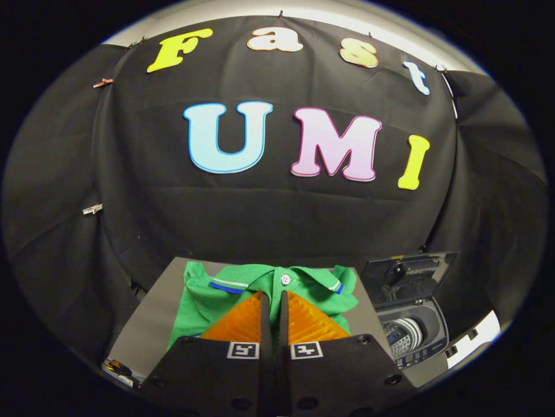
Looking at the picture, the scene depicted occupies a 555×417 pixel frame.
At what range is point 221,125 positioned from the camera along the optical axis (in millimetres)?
588

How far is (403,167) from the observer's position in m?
0.698

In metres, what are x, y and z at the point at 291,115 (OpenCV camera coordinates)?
(0.051, -0.387, 0.596)

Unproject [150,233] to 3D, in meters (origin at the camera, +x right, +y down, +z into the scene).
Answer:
(-0.623, 0.138, 0.750)

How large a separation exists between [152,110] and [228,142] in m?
0.382

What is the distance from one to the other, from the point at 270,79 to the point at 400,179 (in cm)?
74.5

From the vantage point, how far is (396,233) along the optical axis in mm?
835

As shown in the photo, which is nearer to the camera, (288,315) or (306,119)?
(288,315)

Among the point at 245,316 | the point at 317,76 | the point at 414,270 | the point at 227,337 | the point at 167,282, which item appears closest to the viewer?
the point at 227,337

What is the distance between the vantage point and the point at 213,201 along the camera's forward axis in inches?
28.03

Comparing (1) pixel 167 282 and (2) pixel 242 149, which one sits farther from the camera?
(2) pixel 242 149

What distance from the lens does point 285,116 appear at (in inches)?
23.49

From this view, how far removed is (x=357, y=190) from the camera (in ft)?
2.422

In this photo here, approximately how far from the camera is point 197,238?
2.548 feet

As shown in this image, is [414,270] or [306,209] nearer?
[414,270]

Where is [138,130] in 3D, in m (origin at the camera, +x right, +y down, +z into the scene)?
(-0.570, -0.373, 0.530)

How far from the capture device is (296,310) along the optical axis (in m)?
0.102

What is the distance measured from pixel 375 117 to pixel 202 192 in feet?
2.599

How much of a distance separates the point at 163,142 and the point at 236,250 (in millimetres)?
620

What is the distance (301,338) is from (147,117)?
0.858 m

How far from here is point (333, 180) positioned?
71.8cm

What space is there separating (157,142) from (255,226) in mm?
577

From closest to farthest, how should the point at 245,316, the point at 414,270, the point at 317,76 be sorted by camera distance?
1. the point at 245,316
2. the point at 414,270
3. the point at 317,76
